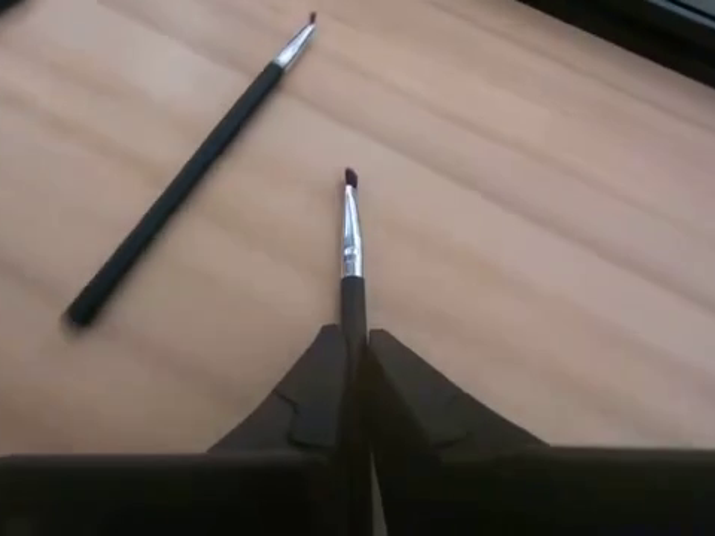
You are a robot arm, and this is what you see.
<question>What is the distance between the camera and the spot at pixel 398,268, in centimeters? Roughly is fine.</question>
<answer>About 11 centimeters.</answer>
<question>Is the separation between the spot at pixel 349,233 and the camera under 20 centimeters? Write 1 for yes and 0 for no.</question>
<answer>1</answer>
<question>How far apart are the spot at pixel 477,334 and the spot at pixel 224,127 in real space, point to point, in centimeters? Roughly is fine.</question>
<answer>approx 7 centimeters</answer>
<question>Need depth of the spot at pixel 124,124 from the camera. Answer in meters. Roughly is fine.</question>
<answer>0.11 meters from the camera.</answer>
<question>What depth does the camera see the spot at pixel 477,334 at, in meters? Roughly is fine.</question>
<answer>0.11 meters from the camera.</answer>
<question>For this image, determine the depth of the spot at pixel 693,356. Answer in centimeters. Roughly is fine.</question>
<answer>Estimated at 12 centimeters.</answer>
